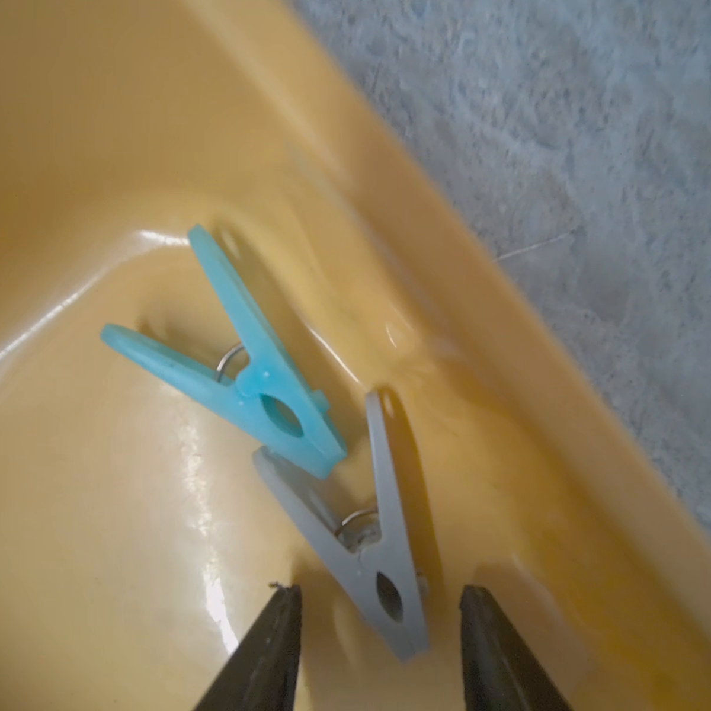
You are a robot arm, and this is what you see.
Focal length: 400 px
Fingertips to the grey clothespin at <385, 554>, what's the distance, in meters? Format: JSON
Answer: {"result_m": 0.013}
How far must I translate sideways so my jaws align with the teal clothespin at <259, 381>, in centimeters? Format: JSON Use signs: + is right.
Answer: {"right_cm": -2.7}
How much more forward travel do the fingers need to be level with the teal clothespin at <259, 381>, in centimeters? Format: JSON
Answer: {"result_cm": 1.3}
